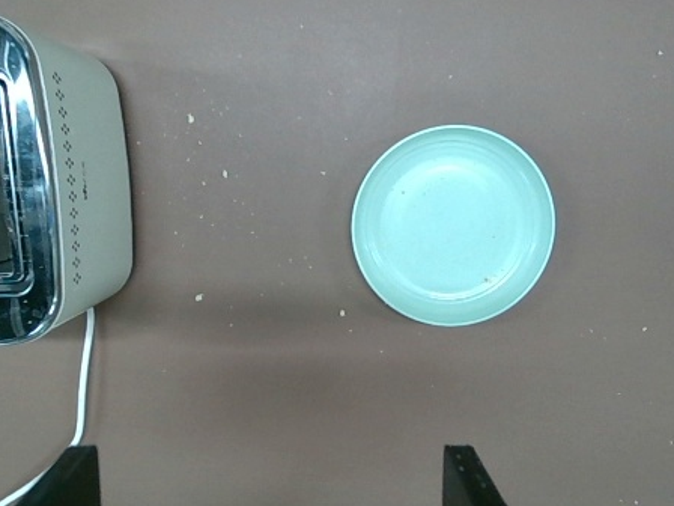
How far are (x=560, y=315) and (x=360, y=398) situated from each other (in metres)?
0.225

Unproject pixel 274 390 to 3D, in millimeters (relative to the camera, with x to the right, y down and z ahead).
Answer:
(-67, 147, 626)

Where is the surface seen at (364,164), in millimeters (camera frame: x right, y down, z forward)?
(28, -89, 590)

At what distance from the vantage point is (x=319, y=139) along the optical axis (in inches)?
23.06

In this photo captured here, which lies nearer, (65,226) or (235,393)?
(65,226)

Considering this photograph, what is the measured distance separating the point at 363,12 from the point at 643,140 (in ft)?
1.000

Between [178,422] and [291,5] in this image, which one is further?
[178,422]

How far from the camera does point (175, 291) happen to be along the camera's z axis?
2.000ft

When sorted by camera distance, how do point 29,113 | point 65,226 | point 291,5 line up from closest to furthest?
1. point 29,113
2. point 65,226
3. point 291,5

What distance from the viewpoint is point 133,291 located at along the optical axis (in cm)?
61.0

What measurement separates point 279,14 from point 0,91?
10.80 inches

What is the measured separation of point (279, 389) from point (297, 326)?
7.3cm

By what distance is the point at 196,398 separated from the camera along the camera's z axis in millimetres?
628

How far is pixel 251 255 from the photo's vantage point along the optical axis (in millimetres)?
604

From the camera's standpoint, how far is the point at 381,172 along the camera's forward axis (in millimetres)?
576

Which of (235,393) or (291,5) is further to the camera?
(235,393)

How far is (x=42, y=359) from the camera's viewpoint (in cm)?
62.2

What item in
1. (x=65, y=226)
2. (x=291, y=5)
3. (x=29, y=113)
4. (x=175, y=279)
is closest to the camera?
(x=29, y=113)

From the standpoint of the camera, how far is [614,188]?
59.4 centimetres

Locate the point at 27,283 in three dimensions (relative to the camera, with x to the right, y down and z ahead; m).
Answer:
(-0.232, 0.023, 0.425)

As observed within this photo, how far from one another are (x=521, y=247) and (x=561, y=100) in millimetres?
151

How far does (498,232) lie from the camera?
0.592 meters

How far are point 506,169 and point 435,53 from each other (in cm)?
13.4
